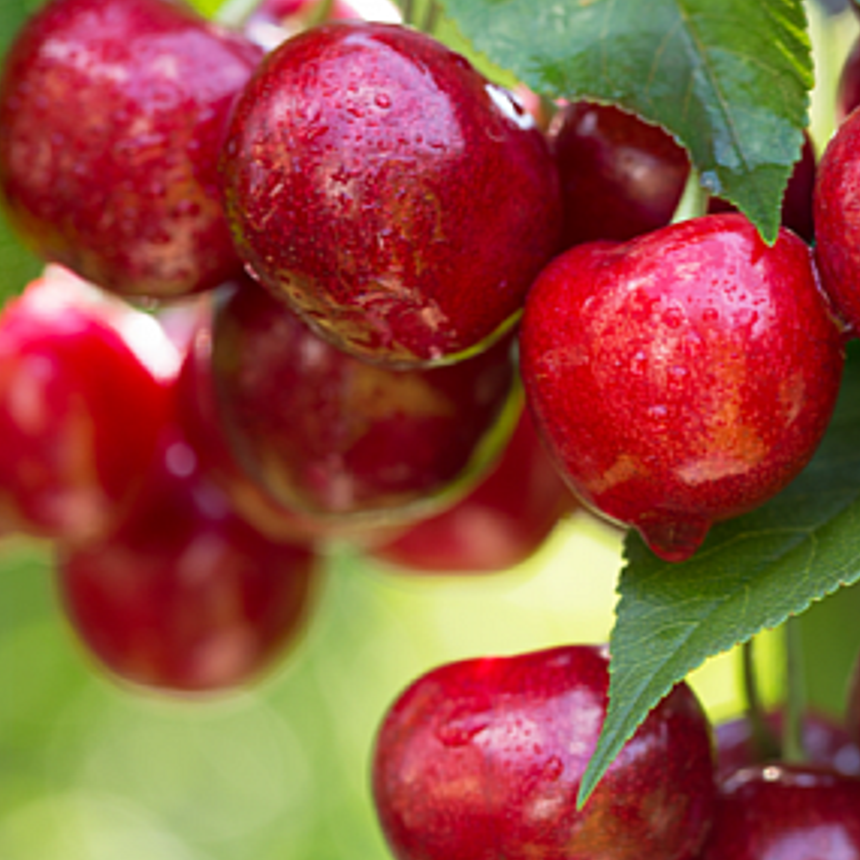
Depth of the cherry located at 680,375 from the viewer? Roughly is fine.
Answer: Maybe 17 cm.
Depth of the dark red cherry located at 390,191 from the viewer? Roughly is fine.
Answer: Maybe 17 cm.
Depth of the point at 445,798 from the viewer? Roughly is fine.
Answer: Maybe 18 cm.
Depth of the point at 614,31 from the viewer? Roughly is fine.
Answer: Maybe 17 cm.
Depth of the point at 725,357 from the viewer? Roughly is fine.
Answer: Maybe 16 cm.
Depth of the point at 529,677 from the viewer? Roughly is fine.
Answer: Maybe 18 cm.
